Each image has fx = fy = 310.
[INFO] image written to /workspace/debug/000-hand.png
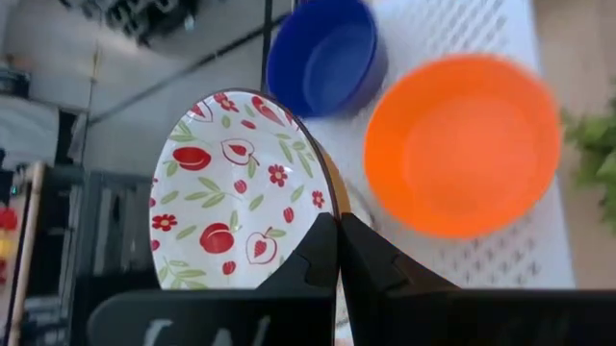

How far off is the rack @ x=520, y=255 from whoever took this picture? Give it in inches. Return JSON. {"estimate_in": 8.1}
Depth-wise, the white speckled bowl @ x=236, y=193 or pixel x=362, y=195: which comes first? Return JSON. {"estimate": "white speckled bowl @ x=236, y=193"}
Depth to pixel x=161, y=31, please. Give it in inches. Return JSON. {"estimate_in": 124.5}
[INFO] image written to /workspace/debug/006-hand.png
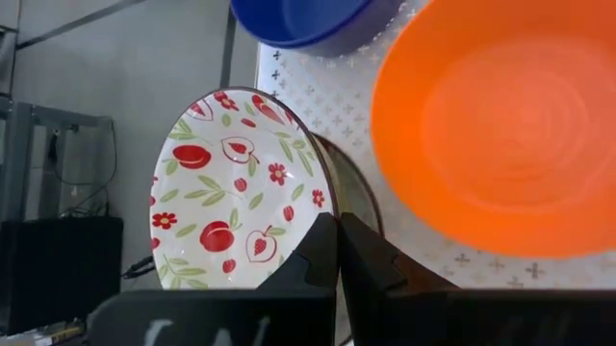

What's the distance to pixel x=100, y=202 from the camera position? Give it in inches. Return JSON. {"estimate_in": 95.4}
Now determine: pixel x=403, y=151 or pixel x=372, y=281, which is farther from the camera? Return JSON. {"estimate": "pixel x=403, y=151"}
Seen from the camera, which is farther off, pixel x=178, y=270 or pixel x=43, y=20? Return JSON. {"estimate": "pixel x=43, y=20"}
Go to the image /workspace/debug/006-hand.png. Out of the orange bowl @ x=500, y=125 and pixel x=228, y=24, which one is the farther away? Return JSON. {"estimate": "pixel x=228, y=24"}
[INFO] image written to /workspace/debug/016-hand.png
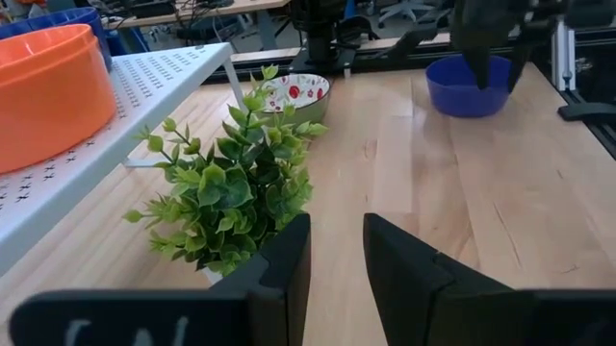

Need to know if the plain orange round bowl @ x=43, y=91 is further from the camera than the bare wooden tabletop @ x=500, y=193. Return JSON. {"estimate": false}
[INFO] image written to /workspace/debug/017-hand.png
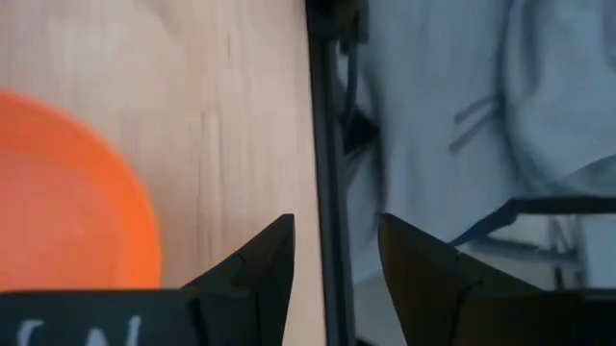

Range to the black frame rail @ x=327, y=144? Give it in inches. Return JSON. {"estimate_in": 7.9}
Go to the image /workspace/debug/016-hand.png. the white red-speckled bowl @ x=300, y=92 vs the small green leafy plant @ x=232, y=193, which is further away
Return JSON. {"estimate": "white red-speckled bowl"}
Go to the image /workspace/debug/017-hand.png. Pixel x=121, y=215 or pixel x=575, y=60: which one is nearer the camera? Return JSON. {"estimate": "pixel x=121, y=215"}
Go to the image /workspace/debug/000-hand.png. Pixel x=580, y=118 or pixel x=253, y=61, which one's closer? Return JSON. {"estimate": "pixel x=580, y=118"}
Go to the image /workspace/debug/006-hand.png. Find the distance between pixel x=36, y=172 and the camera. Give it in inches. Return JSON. {"estimate_in": 91.1}
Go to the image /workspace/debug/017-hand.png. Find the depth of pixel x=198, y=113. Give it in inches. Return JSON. {"estimate_in": 6.6}
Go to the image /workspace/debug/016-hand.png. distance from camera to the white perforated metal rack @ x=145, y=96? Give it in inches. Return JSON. {"estimate_in": 9.5}
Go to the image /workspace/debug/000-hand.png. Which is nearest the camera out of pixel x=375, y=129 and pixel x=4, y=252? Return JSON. {"estimate": "pixel x=375, y=129"}
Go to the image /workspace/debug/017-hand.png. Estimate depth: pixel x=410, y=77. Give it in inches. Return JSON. {"estimate_in": 18.5}
